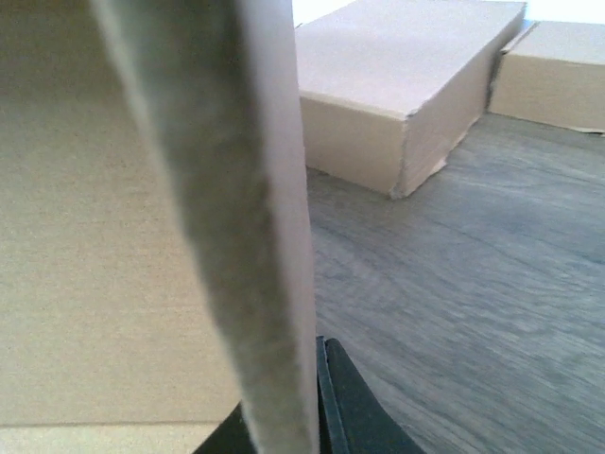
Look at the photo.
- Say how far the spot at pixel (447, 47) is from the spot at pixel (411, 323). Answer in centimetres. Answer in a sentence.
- The distance is about 22.4 cm.
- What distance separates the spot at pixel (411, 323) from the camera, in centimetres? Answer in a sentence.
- That's 18.8 cm.
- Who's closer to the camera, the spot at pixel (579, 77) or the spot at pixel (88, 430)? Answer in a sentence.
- The spot at pixel (88, 430) is closer.
